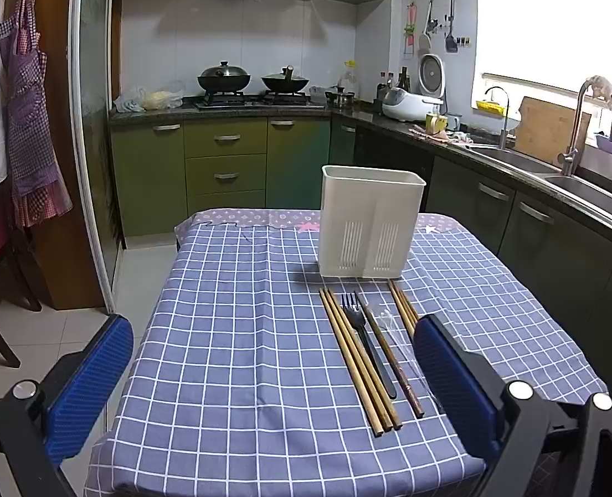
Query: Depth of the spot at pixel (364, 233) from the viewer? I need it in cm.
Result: About 49.0 cm from the camera.
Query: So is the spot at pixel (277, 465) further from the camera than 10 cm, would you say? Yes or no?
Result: Yes.
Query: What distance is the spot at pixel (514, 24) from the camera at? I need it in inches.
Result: It's about 47.4 in away.
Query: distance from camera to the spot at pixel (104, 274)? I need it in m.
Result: 1.284 m or so.
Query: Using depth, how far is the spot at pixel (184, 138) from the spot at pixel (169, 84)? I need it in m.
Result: Best guess: 0.603 m.
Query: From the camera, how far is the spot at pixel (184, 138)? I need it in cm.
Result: The spot at pixel (184, 138) sits about 169.5 cm away.
